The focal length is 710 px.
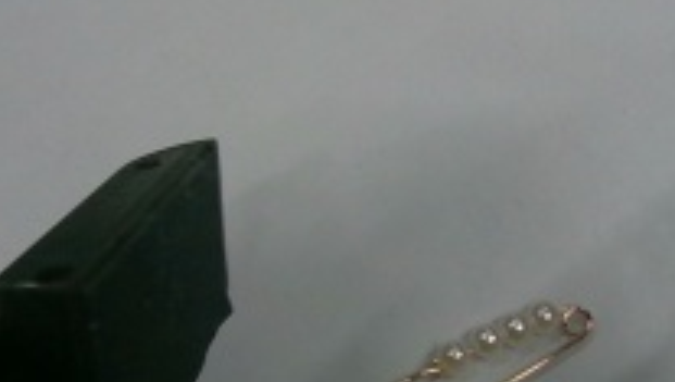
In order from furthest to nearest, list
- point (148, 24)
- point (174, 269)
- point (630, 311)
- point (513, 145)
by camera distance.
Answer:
point (148, 24), point (513, 145), point (630, 311), point (174, 269)

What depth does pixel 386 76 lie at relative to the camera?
15.9cm

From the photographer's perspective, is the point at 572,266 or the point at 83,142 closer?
the point at 572,266

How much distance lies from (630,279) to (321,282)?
59 millimetres

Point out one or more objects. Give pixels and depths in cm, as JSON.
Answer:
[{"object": "gold safety-pin brooch", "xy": [494, 364], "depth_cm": 12.5}]

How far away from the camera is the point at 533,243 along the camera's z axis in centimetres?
13.5

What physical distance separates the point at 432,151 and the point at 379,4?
0.044 meters

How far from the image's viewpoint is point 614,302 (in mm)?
127

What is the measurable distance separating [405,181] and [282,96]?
36mm

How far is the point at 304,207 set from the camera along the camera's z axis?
0.476 ft

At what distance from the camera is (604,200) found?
0.137 metres

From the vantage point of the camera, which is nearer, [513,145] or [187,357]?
[187,357]

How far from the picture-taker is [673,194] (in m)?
0.136

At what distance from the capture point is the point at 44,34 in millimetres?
178

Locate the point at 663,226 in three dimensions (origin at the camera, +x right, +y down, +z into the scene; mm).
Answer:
(64, 7, 133)

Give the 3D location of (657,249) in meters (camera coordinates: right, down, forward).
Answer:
(0.062, 0.011, 0.131)

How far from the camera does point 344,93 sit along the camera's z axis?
158mm
